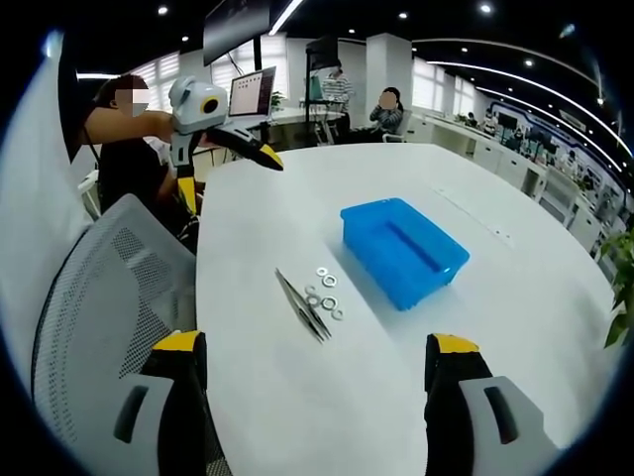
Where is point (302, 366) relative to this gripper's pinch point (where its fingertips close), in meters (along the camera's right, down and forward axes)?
(-0.020, 0.065, 0.060)

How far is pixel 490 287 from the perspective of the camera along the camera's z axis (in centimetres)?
24.6

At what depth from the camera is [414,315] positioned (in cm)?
22.7

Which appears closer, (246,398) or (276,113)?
(246,398)

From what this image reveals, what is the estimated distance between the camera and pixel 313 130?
225.8 cm

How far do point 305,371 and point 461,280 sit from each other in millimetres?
256

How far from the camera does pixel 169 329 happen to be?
0.201 m

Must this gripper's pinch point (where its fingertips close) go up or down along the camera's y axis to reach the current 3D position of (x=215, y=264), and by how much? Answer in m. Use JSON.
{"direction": "up", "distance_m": 0.027}

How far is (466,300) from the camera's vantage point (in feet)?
0.767

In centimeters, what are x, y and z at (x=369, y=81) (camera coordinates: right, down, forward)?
(104.9, -332.9, 332.9)

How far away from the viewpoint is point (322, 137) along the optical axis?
230.0cm

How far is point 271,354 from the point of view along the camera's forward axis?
0.195 meters

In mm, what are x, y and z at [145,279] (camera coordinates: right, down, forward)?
(-227, 49, 201)

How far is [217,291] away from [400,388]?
25.3 centimetres

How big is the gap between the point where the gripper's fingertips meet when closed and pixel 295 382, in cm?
9.3

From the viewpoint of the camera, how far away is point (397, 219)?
0.351 metres

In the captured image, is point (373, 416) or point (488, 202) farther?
point (488, 202)

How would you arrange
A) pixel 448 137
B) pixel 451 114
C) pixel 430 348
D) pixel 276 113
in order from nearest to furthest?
1. pixel 430 348
2. pixel 276 113
3. pixel 448 137
4. pixel 451 114

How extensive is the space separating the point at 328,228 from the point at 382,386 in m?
0.263

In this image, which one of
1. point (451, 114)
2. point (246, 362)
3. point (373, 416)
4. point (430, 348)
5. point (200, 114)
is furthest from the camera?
point (451, 114)

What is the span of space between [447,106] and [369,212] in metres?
6.435

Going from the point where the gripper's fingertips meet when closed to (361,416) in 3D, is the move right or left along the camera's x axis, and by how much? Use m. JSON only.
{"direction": "right", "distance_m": 0.036}

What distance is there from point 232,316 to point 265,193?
12.42 inches

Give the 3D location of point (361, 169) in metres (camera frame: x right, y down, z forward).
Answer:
(0.127, -0.218, 0.593)

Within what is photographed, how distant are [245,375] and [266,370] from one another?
0.080 feet

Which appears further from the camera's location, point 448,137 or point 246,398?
point 448,137

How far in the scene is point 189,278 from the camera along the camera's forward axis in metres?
0.294
